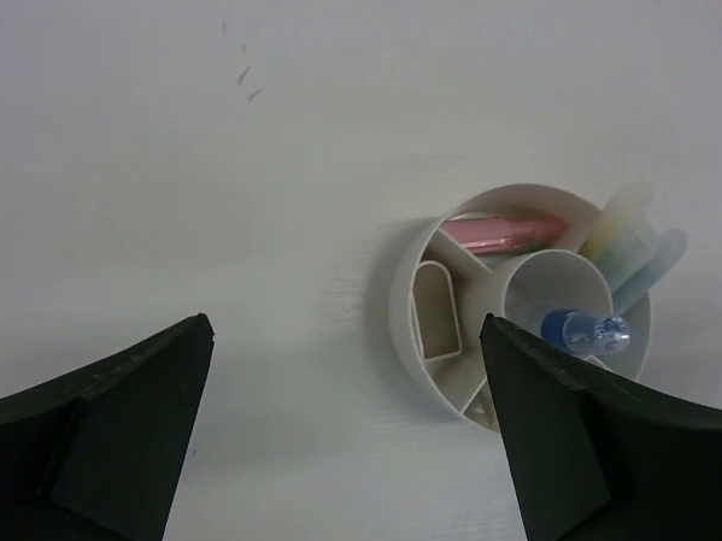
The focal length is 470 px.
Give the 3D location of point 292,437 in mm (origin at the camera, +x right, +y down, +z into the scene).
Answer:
(-48, 118, 331)

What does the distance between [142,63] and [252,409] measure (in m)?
0.264

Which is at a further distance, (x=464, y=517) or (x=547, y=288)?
(x=464, y=517)

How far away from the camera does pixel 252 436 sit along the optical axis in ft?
1.077

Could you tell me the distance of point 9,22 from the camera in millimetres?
338

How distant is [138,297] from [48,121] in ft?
0.463

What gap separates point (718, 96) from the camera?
0.403 meters

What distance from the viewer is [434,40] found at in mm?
377

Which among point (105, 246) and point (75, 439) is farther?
point (105, 246)

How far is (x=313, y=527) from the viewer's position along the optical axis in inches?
12.86

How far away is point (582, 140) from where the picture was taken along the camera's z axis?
38.3 centimetres

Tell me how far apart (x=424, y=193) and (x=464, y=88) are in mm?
94

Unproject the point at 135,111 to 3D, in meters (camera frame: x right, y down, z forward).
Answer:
(-0.164, -0.116, 0.342)

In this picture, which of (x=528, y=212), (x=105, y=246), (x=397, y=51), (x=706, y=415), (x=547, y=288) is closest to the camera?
(x=706, y=415)

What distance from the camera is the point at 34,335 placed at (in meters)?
0.318

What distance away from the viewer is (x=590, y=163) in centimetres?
38.2

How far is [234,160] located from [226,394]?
168mm

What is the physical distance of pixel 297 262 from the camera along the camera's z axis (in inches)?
13.58

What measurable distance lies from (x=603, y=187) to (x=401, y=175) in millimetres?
168

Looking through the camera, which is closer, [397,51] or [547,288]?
[547,288]

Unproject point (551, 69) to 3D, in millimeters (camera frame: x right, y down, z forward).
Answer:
(158, -167, 387)

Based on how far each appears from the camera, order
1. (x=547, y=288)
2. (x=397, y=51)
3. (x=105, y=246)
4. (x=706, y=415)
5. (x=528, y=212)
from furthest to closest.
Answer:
(x=397, y=51)
(x=105, y=246)
(x=528, y=212)
(x=547, y=288)
(x=706, y=415)

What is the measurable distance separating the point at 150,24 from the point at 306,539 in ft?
1.277
